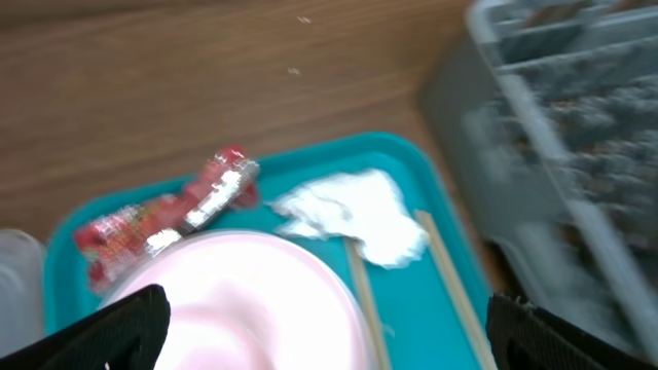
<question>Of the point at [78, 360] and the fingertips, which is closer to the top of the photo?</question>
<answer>the fingertips</answer>
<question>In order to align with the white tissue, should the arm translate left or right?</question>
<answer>right</answer>
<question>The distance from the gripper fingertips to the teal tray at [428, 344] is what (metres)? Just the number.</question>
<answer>0.199</answer>
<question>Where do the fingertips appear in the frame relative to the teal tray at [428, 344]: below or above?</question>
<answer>above</answer>
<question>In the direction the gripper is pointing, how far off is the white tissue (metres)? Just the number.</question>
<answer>0.151</answer>
